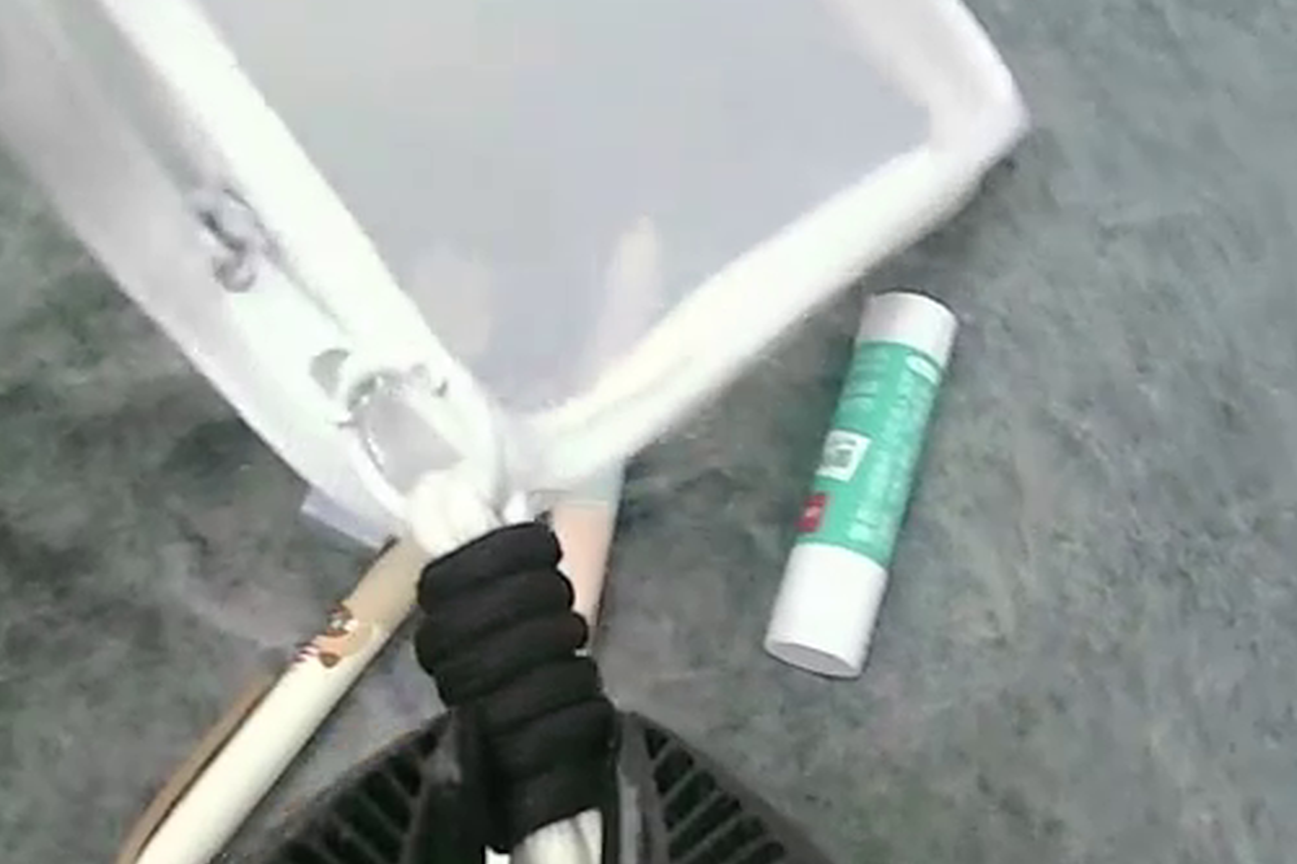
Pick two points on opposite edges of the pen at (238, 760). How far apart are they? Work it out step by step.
Real size ≈ 1.4 cm
Edge pixels: (209, 736), (271, 787)
Size in the image = √((271 - 209)² + (787 - 736)²) = 80 px
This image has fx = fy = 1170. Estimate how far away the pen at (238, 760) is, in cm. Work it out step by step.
Depth = focal length × real size / size in the image = 1170 × 1.4 / 80 = 20.5 cm
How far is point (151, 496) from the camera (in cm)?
22.4
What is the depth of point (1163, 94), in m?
0.302
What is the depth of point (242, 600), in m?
0.224
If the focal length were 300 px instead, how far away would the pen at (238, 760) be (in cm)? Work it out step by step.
Depth = focal length × real size / size in the image = 300 × 1.4 / 80 = 5.2 cm
